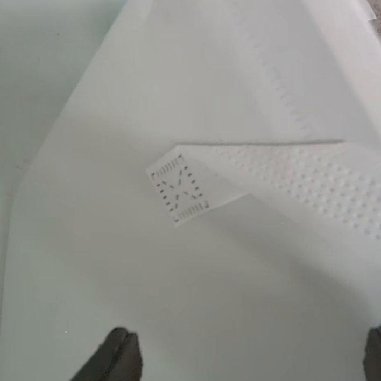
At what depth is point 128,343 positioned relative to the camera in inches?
3.83

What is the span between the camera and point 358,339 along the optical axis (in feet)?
0.333

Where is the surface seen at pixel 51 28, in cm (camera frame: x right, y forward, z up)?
(-13.8, 38.3, 15.6)

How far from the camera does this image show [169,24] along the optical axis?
0.115m

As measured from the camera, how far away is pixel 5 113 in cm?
33.9

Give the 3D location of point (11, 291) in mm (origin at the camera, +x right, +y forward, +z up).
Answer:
(-121, 294, -63)

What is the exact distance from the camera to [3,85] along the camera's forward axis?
34.6cm

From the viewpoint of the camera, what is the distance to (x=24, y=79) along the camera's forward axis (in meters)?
0.355

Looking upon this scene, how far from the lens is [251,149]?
102 mm

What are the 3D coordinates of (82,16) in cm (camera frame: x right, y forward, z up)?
(-11.4, 40.3, 17.9)

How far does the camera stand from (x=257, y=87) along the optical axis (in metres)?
0.095

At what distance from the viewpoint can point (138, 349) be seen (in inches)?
4.06
